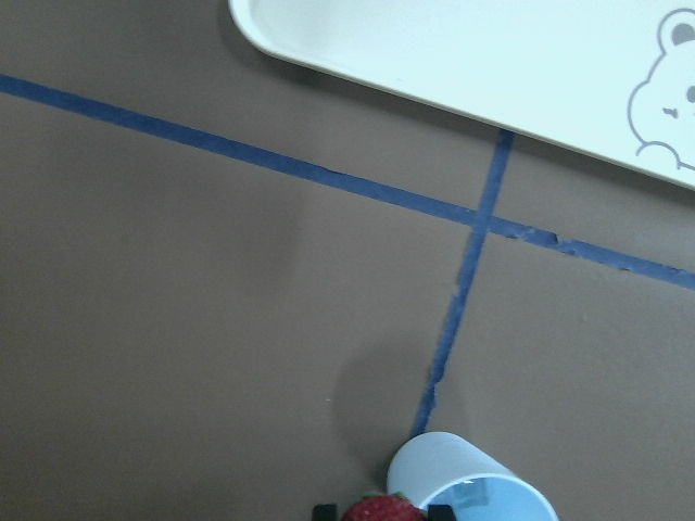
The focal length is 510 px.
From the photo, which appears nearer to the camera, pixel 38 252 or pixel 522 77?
pixel 38 252

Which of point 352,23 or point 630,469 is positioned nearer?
point 352,23

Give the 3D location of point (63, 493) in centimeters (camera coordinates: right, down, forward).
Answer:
(-16.2, 13.1, 28.7)

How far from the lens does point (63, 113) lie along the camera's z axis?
28.1 centimetres

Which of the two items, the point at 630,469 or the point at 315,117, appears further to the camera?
the point at 630,469

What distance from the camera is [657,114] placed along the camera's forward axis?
1.025 feet

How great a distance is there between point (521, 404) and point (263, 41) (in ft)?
0.861

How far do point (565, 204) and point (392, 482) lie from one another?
193mm

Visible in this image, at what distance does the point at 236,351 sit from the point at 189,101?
0.146m

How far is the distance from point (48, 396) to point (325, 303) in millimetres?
165

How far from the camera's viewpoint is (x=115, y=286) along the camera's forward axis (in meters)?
0.287

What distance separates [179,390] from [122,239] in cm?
9.2

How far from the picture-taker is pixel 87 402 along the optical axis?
287 millimetres

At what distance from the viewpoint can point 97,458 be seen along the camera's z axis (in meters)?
0.288

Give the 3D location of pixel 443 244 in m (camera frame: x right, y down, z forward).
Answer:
(0.057, -0.011, 0.303)

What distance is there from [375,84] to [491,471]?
0.211 meters

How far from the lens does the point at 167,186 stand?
28.8cm

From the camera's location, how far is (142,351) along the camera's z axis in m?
0.289

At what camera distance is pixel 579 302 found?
0.312m

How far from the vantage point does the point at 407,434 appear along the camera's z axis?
0.304m

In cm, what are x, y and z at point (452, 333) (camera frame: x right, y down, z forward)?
(6.3, 4.2, 30.5)
